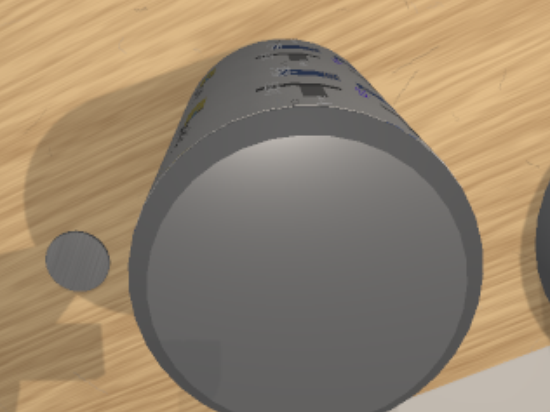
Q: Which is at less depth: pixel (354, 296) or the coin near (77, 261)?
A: pixel (354, 296)
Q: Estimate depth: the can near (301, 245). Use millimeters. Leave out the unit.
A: 133
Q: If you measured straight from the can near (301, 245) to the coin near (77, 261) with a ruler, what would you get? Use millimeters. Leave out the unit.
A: 149
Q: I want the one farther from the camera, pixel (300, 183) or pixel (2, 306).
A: pixel (2, 306)
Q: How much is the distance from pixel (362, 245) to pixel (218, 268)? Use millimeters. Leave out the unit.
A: 26
